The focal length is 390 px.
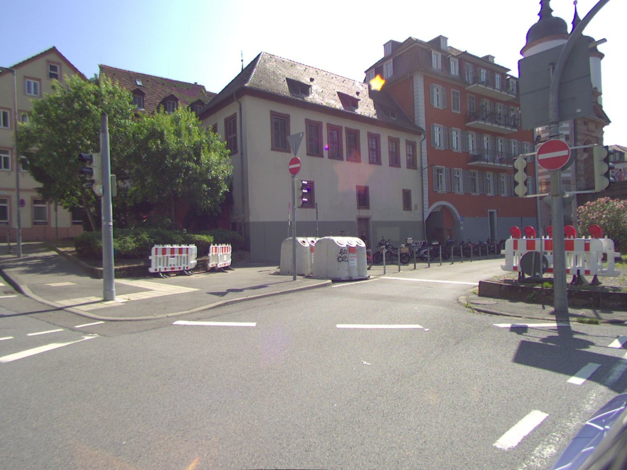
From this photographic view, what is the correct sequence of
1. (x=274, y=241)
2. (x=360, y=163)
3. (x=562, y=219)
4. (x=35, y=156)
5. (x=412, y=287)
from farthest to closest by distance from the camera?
(x=562, y=219), (x=360, y=163), (x=274, y=241), (x=35, y=156), (x=412, y=287)

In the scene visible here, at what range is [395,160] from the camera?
31680 mm

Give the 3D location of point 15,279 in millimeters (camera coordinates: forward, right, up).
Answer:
(10439, -8412, -1205)

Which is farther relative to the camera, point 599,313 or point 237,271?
point 237,271

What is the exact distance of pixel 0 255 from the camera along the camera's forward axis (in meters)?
15.3

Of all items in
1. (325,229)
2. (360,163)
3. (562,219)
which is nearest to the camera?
(325,229)

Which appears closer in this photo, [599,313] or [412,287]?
[599,313]

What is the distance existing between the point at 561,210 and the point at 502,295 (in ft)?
147

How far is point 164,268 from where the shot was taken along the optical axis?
13.3m

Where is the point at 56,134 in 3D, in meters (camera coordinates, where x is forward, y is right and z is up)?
(14.96, -10.38, 3.91)

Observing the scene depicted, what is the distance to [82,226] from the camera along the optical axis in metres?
19.9

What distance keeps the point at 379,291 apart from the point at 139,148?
497 inches

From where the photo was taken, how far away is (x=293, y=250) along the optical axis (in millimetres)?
15514

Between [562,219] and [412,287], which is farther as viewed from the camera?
[562,219]

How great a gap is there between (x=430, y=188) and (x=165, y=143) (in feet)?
81.5

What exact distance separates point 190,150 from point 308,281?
8.19 metres

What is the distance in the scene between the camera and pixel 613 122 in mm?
52538

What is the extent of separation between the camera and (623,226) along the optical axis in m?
18.0

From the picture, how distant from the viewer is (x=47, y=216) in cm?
2751

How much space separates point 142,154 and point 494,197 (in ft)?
114

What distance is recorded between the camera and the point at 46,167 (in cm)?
1598

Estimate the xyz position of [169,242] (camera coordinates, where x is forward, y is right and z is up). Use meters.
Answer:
(15.00, -5.71, -0.28)

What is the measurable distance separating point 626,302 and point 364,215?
2051cm
